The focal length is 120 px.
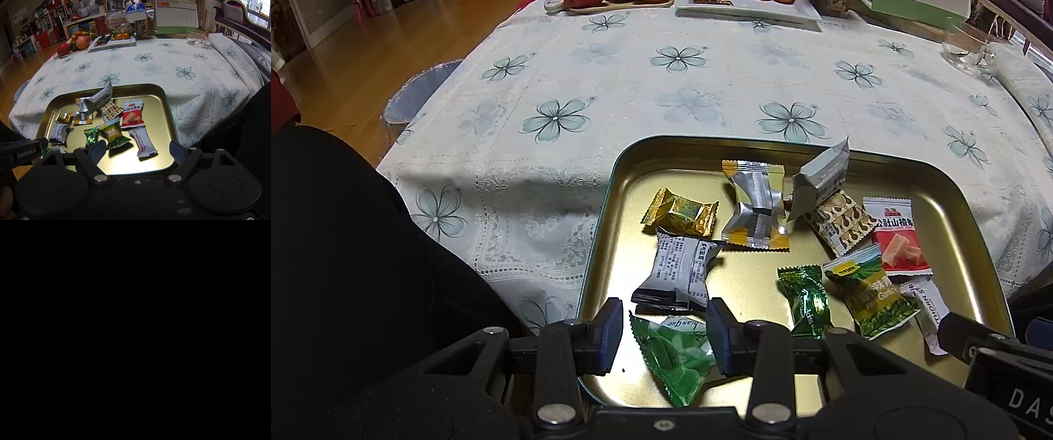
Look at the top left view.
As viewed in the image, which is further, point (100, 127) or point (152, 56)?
point (152, 56)

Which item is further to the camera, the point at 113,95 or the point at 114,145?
the point at 113,95

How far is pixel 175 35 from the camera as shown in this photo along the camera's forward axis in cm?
60.3

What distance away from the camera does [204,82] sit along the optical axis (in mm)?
340

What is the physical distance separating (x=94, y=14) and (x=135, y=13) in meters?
2.319

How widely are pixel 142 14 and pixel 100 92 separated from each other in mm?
480

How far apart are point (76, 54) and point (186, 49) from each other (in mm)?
566

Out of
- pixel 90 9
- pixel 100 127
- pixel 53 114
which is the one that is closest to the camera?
pixel 100 127

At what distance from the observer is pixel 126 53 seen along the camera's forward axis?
1.676 ft

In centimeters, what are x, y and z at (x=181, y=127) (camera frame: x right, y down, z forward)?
(10.0, 4.0, 28.6)

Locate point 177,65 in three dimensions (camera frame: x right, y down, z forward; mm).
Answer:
(135, -160, 415)

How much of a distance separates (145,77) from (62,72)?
0.368 m

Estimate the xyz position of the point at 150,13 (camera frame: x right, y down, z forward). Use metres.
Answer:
(0.071, -0.598, 0.603)

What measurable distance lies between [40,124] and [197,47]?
0.710 m

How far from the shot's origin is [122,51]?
0.528 metres

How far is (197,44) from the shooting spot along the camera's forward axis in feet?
1.795

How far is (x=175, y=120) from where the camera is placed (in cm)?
29.5

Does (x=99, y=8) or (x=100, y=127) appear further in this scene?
(x=99, y=8)

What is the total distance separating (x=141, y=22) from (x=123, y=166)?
2.136 feet

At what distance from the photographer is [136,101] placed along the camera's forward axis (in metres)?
0.301

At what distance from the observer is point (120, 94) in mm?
320

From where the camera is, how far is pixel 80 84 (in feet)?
1.279

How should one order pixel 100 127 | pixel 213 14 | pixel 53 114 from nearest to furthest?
pixel 100 127
pixel 53 114
pixel 213 14
